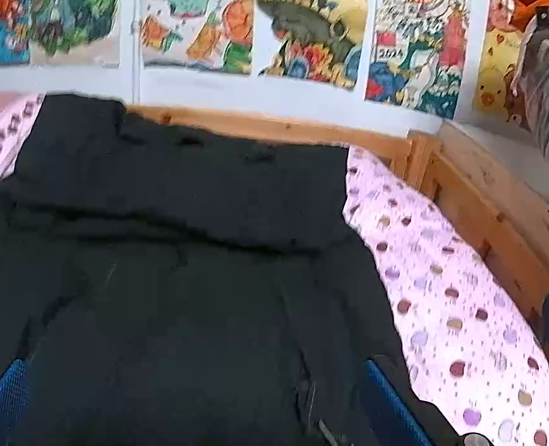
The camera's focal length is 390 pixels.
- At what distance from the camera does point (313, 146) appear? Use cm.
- Roughly 66.9 cm from the viewpoint.
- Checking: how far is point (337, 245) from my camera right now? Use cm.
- Estimated at 46.7 cm.
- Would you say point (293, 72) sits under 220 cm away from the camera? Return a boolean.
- True
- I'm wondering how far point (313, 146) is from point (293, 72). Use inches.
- 12.3 in or so.
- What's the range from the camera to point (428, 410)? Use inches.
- The camera is 3.3 in from point (428, 410).
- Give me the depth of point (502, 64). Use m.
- That's 0.863 m.
